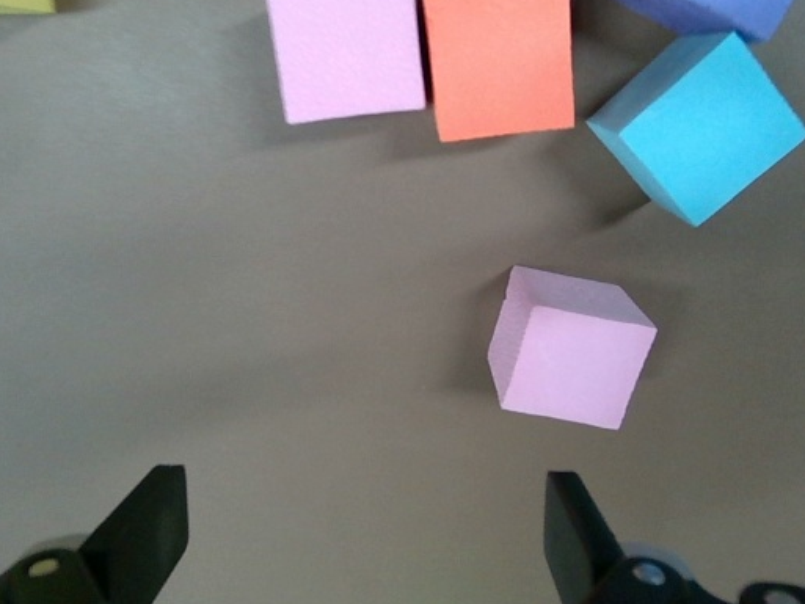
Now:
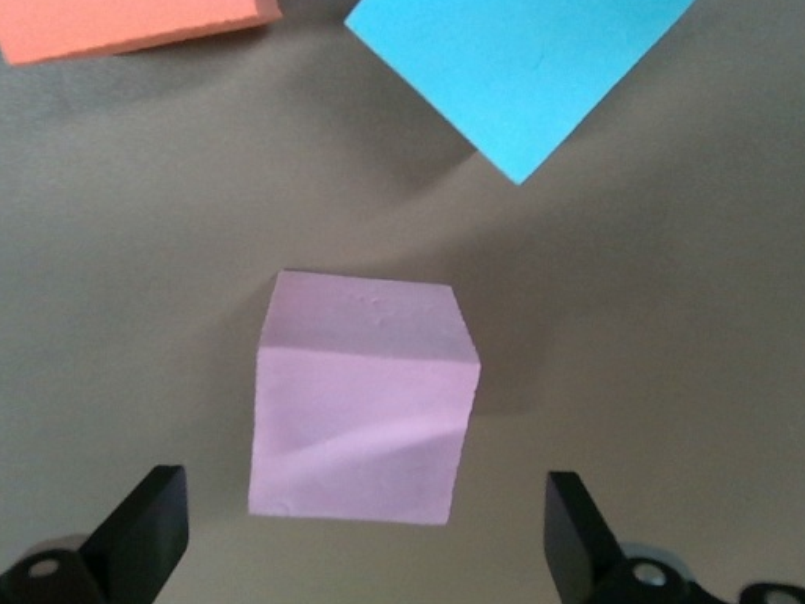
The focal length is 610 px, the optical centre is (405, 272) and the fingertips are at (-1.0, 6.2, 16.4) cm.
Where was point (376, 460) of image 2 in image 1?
[584, 382]
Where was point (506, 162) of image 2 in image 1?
[691, 214]
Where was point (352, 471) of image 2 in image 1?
[568, 388]
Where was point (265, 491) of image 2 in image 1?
[515, 394]
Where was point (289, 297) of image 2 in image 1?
[529, 280]
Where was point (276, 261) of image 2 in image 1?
[512, 259]
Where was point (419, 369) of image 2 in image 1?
[621, 328]
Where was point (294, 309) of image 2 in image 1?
[536, 287]
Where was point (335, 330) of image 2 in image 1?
[567, 301]
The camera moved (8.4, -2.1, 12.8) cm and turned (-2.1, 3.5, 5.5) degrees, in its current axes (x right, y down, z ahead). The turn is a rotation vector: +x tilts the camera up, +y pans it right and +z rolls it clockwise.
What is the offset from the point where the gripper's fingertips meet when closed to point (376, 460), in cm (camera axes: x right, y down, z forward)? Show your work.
Match in image 1: (584, 382)
Lens distortion: small
Without the rotation = (584, 382) rotated by (2.1, -3.5, -5.5) degrees = (552, 342)
Parallax in x = 552 − 376 = 176 px
Pixels from centre = 552 − 405 = 147 px
Depth = (focal length × move right − pixels from centre × move ahead) / parallax = (610 × 8.4 − 147 × 12.8) / 176 = (5124 − 1881.6) / 176 = 3242.4 / 176 = 18.4 cm
Right of the camera = (x − centre x) × depth / focal length = (376 − 405) × 18.4 / 610 = -0.9 cm
Down from the camera = (y − centre y) × depth / focal length = (460 − 272) × 18.4 / 610 = 5.7 cm
From the fingertips = (right, down, depth) − fingertips = (-0.9, 5.7, 18.4) − (-1.0, 6.2, 16.4) = (0.1, -0.5, 2.0) cm
Between the fingers? no
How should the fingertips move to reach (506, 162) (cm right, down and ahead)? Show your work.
Match in image 1: (691, 214)
Lens distortion: small
Without the rotation = (691, 214) rotated by (2.1, -3.5, -5.5) degrees = (640, 168)
Parallax in x = 640 − 506 = 134 px
Pixels from centre = 640 − 405 = 235 px
Depth = (focal length × move right − pixels from centre × move ahead) / parallax = (610 × 8.4 − 235 × 12.8) / 134 = (5124 − 3008) / 134 = 2116 / 134 = 15.8 cm
Right of the camera = (x − centre x) × depth / focal length = (506 − 405) × 15.8 / 610 = 2.6 cm
Down from the camera = (y − centre y) × depth / focal length = (162 − 272) × 15.8 / 610 = -2.8 cm
From the fingertips = (right, down, depth) − fingertips = (2.6, -2.8, 15.8) − (-1.0, 6.2, 16.4) = (3.6, -9.0, -0.6) cm
Between the fingers? no
